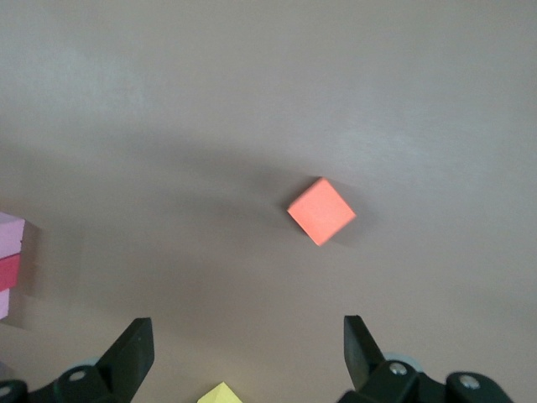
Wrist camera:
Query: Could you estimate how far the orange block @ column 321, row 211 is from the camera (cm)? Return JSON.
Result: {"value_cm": 40.8}
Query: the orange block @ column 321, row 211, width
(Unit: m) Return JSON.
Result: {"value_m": 0.062}
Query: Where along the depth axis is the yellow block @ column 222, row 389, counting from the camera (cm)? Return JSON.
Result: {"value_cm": 51.5}
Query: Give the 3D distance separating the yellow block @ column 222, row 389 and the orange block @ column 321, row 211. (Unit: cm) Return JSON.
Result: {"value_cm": 33.7}
